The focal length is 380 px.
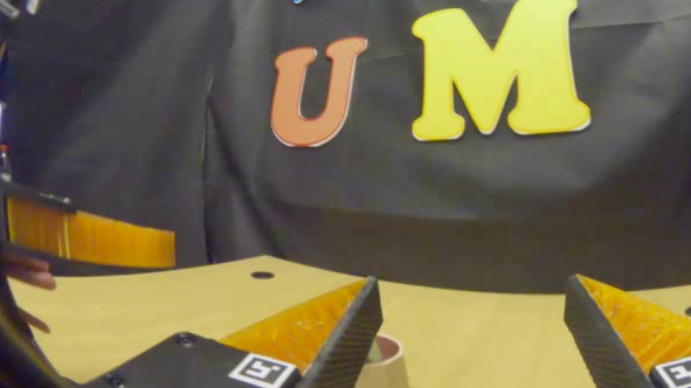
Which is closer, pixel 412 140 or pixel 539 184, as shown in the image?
pixel 539 184

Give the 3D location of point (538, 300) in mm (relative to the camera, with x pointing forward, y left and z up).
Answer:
(586, -318, -233)

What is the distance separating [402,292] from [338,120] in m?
0.479

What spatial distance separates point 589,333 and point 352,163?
78.3cm

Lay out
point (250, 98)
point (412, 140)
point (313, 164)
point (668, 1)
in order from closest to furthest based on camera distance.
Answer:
point (668, 1), point (412, 140), point (313, 164), point (250, 98)

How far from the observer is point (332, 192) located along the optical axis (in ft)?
2.977

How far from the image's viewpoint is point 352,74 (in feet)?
2.948

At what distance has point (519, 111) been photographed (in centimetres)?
60.6

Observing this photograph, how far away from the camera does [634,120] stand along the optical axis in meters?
0.460

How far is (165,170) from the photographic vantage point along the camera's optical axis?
3.893 feet

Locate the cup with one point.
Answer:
(379, 380)

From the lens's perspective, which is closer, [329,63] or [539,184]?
[539,184]

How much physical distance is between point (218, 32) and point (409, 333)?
1.292 m

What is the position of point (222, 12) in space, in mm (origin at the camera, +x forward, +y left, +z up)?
(1258, 537, 729)

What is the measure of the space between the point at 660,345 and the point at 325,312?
0.367ft

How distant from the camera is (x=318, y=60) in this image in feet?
3.250

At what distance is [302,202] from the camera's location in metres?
0.978

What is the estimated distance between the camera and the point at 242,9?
1220 mm
